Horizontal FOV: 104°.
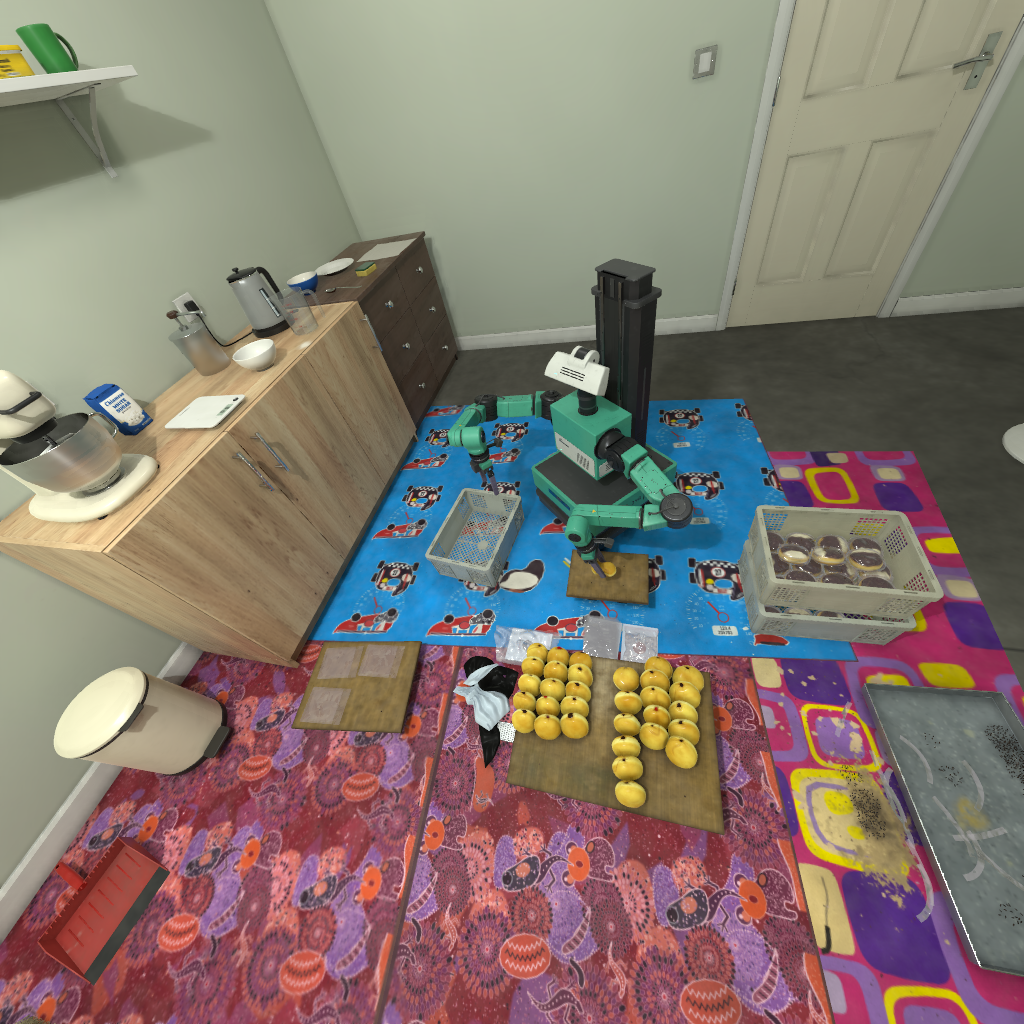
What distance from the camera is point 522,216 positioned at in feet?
7.474

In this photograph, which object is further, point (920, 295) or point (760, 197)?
point (920, 295)

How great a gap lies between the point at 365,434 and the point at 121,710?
125.3 cm

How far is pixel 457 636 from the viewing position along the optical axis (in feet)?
4.939

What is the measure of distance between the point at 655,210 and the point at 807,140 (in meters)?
0.668

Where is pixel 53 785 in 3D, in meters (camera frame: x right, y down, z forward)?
(-1.451, 0.866, 1.259)

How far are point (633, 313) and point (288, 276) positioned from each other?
1.855 meters

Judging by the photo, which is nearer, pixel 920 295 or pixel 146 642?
pixel 146 642

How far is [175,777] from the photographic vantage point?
53.80 inches

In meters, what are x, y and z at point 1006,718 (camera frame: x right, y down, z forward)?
(1.305, 0.545, 1.049)

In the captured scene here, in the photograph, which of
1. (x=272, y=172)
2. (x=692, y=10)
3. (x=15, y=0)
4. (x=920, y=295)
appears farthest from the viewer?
(x=920, y=295)

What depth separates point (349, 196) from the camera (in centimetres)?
238.2

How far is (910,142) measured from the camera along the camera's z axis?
1770mm

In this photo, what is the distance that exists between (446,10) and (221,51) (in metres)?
0.972

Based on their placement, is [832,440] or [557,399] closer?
[557,399]

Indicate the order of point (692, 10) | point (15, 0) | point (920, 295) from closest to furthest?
point (15, 0) → point (692, 10) → point (920, 295)

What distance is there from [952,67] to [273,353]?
2845 millimetres

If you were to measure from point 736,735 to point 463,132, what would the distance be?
9.498 ft

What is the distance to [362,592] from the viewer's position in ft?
5.650

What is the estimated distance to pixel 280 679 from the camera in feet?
5.019

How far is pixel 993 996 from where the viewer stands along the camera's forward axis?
31.10 inches

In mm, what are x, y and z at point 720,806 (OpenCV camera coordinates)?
(515, 728, 983)

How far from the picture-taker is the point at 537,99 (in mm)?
1903
